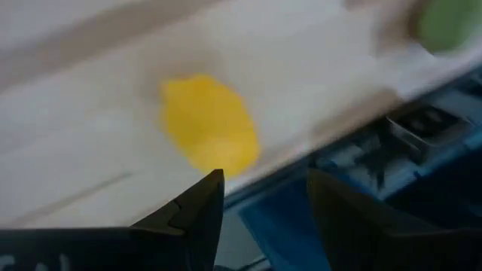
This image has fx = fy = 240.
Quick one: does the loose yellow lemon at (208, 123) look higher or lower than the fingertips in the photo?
Higher
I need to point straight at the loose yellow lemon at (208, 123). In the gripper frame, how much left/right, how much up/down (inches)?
1.1 in to the left; 0.8 in up
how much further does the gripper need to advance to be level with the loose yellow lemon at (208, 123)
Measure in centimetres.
Approx. 1.8 cm
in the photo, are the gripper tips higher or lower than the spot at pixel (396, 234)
Higher
